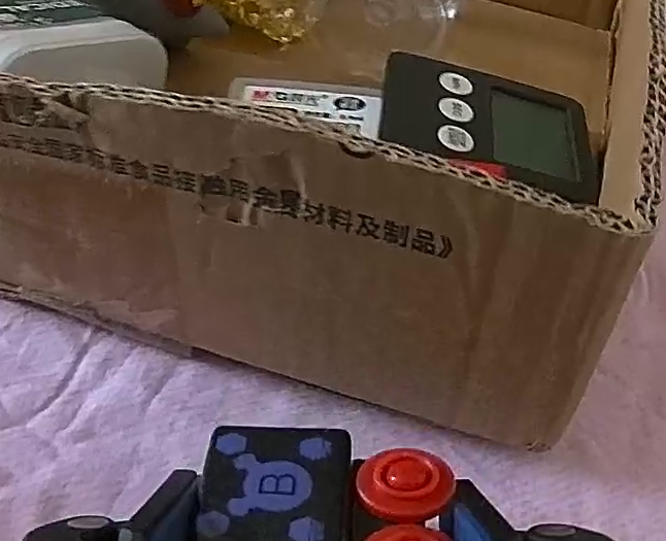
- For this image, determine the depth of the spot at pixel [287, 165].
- 14.6 cm
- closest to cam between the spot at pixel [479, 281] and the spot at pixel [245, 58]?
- the spot at pixel [479, 281]
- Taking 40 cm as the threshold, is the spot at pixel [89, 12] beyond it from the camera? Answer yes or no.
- no
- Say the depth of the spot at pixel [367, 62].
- 28.0 cm
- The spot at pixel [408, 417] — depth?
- 19.1 cm
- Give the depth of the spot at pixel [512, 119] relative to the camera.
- 23.4 cm
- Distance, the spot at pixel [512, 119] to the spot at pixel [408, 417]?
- 10.2 cm
